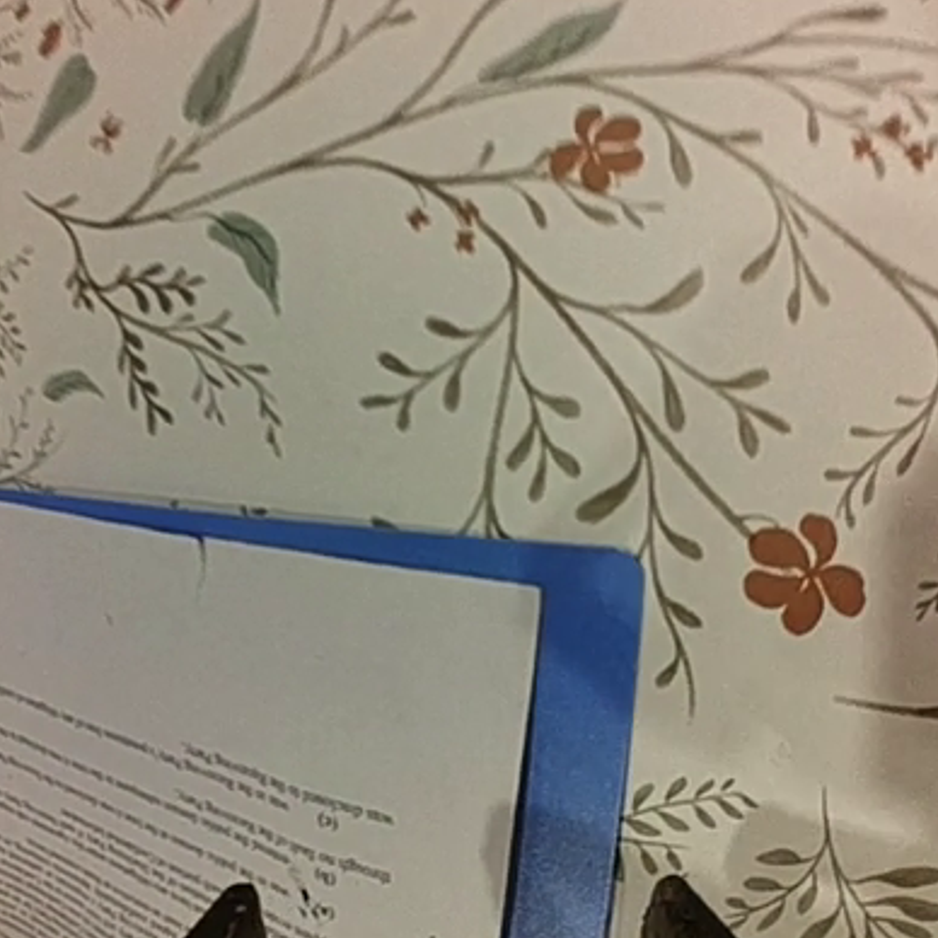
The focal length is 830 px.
**Question:** Horizontally in the photo, is the path from the blue cover at [574, 743] to the file at [223, 743] to the right or to the left?
**Answer:** left

**Question:** Does moving the gripper forward 4 centimeters result in the fingertips passing the file at [223, 743]?
**Answer:** No

